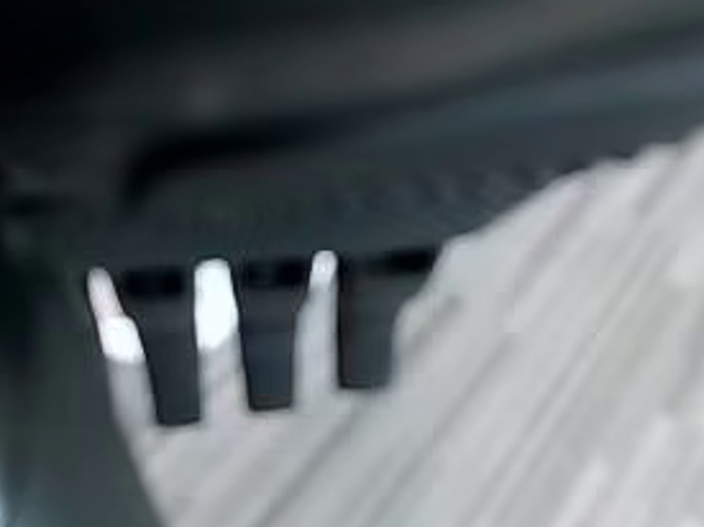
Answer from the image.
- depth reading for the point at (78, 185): 6 cm
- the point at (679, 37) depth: 6 cm
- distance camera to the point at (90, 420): 8 cm
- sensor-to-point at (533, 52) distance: 6 cm
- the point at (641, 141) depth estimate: 7 cm
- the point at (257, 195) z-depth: 7 cm
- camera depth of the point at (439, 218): 8 cm
